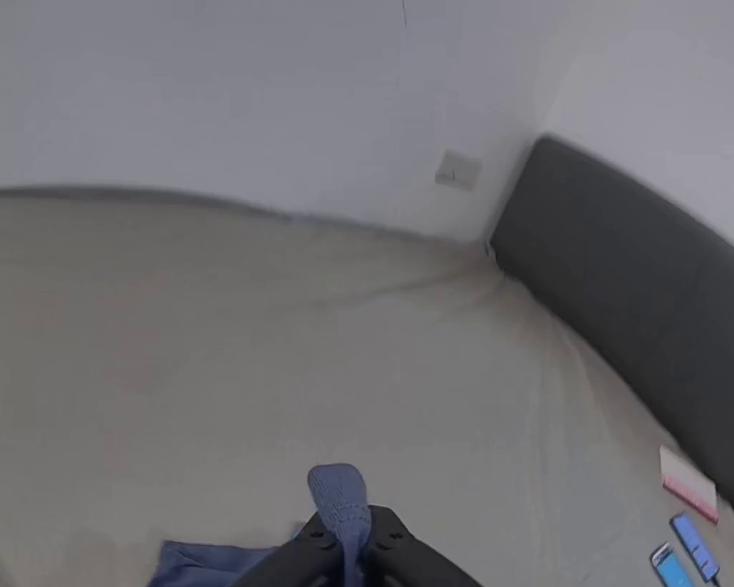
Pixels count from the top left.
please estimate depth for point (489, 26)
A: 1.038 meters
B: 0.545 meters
A
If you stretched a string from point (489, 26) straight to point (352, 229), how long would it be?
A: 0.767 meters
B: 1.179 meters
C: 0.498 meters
A
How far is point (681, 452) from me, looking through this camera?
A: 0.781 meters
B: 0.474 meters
A
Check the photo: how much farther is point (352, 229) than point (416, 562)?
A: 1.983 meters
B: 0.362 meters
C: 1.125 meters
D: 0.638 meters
C
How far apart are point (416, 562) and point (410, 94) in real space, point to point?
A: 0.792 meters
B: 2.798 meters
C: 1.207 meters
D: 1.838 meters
C
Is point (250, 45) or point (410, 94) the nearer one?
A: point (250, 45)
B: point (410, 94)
A
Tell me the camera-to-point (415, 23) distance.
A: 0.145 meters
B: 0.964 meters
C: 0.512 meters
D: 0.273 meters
B
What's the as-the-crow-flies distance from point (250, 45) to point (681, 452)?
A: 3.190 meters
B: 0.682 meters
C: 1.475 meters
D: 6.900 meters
C
